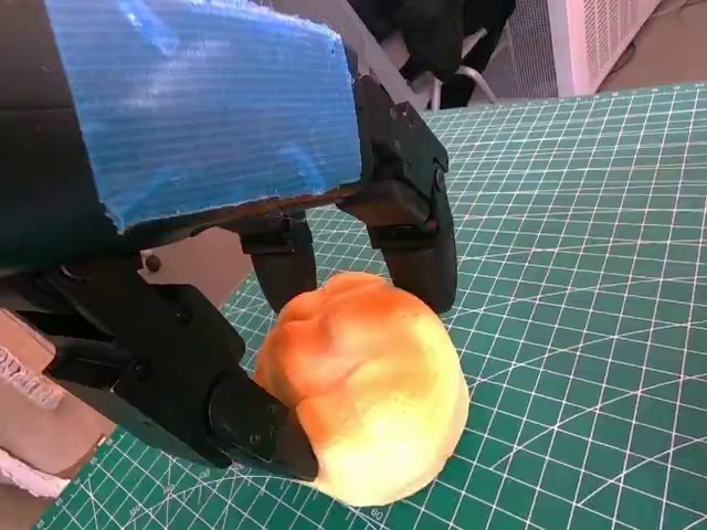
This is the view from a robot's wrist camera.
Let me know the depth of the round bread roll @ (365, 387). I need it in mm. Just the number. 114
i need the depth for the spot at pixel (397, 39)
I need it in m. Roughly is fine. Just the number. 1.03
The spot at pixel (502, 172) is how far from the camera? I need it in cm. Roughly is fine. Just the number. 24
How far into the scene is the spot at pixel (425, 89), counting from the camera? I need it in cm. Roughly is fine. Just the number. 111
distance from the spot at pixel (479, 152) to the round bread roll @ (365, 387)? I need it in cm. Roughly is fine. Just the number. 19
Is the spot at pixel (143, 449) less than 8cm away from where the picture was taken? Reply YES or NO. NO
